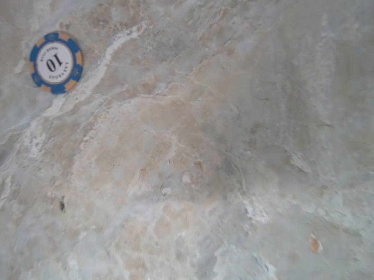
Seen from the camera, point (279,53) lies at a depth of 17 centimeters.
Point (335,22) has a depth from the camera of 17 centimeters.
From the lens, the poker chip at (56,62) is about 17 centimeters away.
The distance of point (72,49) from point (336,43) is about 18 centimeters.
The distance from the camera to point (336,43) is 17 centimeters.
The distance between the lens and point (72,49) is 17 centimeters.
